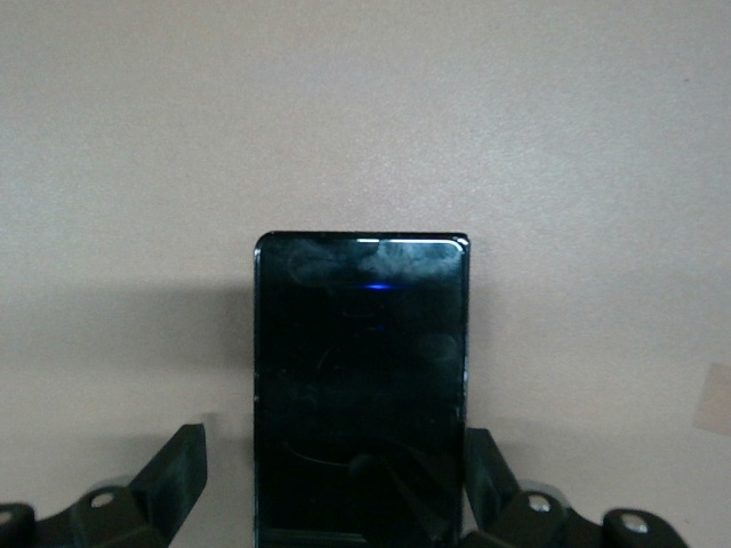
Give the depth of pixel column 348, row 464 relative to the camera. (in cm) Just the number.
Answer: 14.0
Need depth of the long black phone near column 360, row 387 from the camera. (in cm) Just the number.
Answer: 13.9
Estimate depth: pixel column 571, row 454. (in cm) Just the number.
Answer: 15.7
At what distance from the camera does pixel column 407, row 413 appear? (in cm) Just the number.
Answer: 14.0
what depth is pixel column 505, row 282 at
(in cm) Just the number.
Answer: 15.4
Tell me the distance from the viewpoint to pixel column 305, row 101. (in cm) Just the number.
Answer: 15.3
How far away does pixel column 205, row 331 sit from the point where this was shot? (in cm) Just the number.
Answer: 15.9
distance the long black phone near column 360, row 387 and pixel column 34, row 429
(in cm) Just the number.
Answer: 12.6
